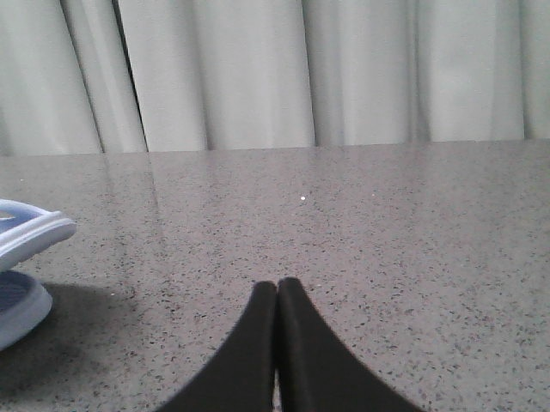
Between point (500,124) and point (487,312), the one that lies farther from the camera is point (500,124).
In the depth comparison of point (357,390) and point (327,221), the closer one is point (357,390).
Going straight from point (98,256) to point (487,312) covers 29.4cm.
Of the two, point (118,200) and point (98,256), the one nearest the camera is point (98,256).
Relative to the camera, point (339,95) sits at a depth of 61.7cm.
